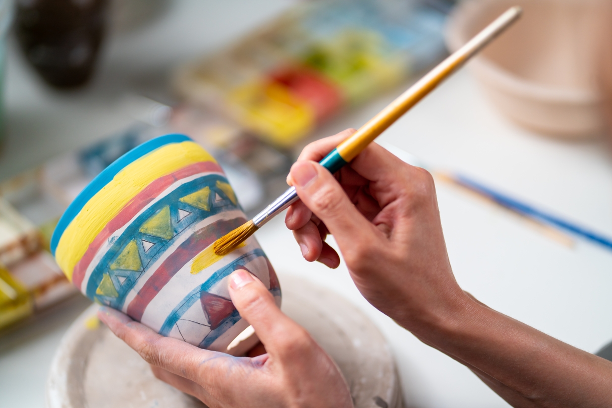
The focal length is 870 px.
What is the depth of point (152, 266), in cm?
40.0
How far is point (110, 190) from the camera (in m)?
0.391
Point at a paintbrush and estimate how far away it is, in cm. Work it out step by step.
Position in the image: (374, 126)
Edges: (215, 253), (519, 8)
Apparent span = sqrt((519 - 215)^2 + (253 - 8)^2) = 390 px
Actual span: about 17.6 cm
Depth = focal length * actual span / apparent span = 870 * 17.6 / 390 = 39.3 cm
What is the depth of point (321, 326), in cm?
48.5
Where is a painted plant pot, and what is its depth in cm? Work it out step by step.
Position in the image: (163, 243)
Edges: (102, 173), (247, 345)
Apparent span = sqrt((247 - 102)^2 + (345 - 173)^2) = 225 px
Actual span: about 10.5 cm
Depth = focal length * actual span / apparent span = 870 * 10.5 / 225 = 40.6 cm
